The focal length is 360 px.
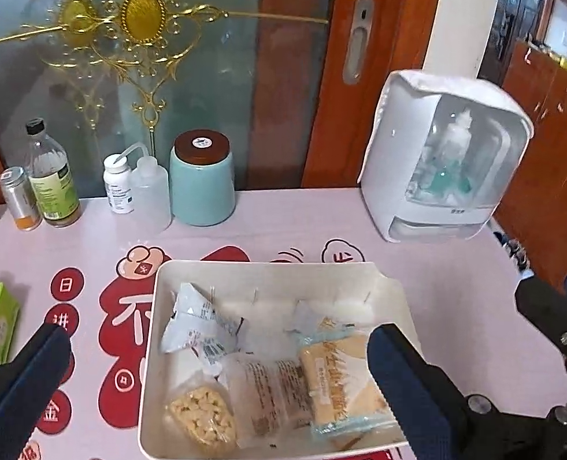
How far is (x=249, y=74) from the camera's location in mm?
560

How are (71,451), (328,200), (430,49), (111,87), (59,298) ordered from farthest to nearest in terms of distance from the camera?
(328,200) > (430,49) > (111,87) > (59,298) > (71,451)

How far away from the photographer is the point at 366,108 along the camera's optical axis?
0.633 meters

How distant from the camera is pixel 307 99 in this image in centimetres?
61.6

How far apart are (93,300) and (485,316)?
65.0 cm

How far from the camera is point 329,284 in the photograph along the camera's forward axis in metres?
0.491

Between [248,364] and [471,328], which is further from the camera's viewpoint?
[471,328]

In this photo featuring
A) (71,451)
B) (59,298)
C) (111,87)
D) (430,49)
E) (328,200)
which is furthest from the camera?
(328,200)

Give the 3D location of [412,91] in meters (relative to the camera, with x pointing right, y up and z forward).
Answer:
(0.199, 0.200, 0.476)

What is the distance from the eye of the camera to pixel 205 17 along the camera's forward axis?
18.19 inches

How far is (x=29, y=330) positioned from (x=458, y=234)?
2.513ft

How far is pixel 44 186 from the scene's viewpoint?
18.20 inches

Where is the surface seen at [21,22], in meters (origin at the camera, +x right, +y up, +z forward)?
(-0.383, 0.327, 0.365)

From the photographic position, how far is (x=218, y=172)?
0.528m

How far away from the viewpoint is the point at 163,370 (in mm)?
385

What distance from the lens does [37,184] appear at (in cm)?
45.8

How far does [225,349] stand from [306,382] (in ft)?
0.345

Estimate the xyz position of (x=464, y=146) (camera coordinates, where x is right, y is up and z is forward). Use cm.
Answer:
(31.5, 13.8, 54.1)

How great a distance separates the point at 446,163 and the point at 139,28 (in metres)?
0.531

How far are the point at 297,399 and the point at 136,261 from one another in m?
0.322

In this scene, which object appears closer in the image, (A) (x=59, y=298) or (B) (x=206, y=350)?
(B) (x=206, y=350)

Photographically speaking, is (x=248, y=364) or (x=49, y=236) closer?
(x=248, y=364)

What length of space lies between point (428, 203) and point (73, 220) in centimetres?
60.7
